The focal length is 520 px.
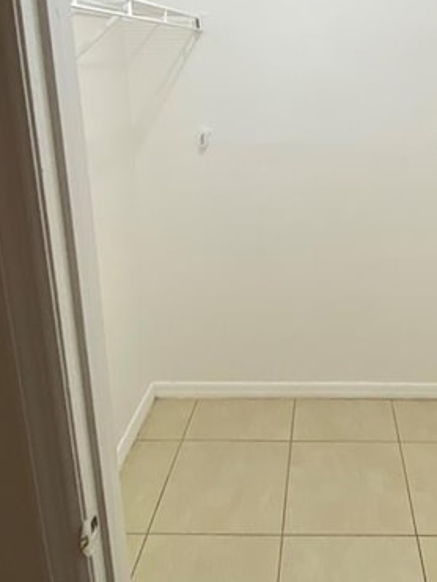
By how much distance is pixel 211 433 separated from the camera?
2.44m

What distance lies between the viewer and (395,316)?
2.33 meters

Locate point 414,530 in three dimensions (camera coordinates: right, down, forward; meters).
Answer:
(0.70, 0.81, 1.86)

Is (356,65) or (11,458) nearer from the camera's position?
(11,458)

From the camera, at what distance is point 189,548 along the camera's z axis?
1954mm

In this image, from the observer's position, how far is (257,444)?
2343 millimetres

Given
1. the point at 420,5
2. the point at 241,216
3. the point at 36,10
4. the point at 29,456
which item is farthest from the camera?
the point at 241,216

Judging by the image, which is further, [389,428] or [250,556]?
[389,428]

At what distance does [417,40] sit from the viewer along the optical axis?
185cm

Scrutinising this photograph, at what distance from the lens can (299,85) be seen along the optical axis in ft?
6.64

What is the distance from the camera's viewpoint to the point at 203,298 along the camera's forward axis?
2.48 m

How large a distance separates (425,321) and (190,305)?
108 centimetres

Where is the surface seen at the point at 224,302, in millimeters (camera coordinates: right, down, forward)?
(52, 31, 2468)

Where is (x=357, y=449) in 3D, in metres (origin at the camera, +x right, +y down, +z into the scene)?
(0.60, 0.64, 2.23)

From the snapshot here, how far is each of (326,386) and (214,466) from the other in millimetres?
619

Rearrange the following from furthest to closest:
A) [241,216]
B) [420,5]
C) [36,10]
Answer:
1. [241,216]
2. [420,5]
3. [36,10]

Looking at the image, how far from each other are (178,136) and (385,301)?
1.17 metres

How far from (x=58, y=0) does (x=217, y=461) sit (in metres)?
1.95

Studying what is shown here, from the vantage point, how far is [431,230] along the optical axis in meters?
2.13

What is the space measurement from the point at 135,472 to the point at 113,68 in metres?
1.57

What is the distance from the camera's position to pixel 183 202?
2316mm

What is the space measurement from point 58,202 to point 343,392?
6.82 feet

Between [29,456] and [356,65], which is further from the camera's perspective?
[356,65]
